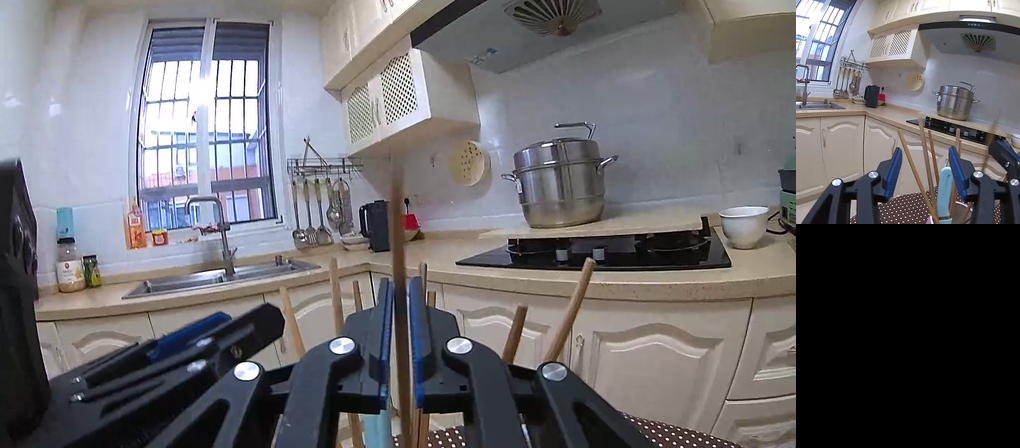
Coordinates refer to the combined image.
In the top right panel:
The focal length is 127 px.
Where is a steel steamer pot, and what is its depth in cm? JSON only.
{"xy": [953, 103], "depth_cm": 90.4}
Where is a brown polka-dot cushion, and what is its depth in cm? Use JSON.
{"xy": [899, 213], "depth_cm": 24.3}
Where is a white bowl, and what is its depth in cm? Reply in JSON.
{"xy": [1019, 140], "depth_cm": 65.8}
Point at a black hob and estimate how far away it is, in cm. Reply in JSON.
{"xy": [944, 125], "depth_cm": 91.5}
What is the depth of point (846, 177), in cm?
95.9
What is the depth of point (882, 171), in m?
0.08
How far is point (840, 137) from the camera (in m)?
0.86
